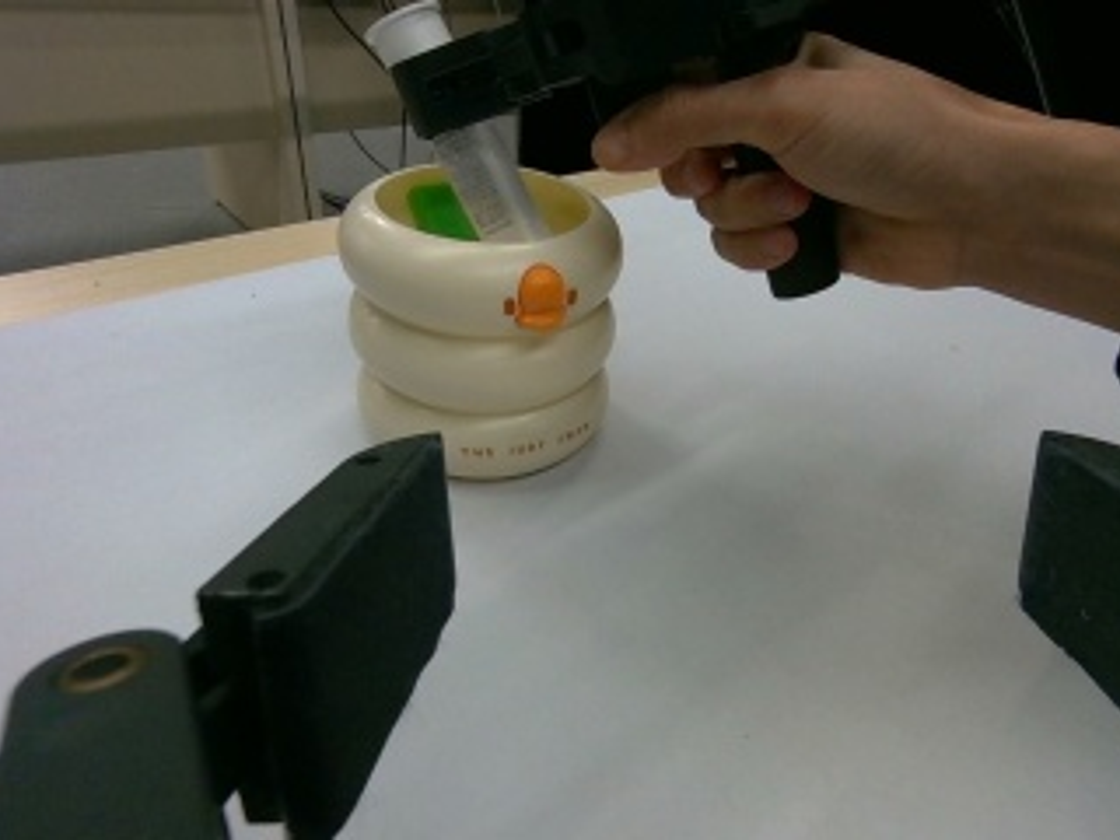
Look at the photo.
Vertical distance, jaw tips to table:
13.5 centimeters.
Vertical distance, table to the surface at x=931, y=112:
16.3 centimeters.
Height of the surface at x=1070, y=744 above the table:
0.0 centimeters.
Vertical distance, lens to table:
20.4 centimeters.
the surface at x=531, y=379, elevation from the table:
5.1 centimeters.
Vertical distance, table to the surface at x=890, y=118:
16.0 centimeters.
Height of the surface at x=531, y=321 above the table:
7.8 centimeters.
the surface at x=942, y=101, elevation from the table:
16.5 centimeters.
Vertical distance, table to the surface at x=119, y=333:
0.0 centimeters.
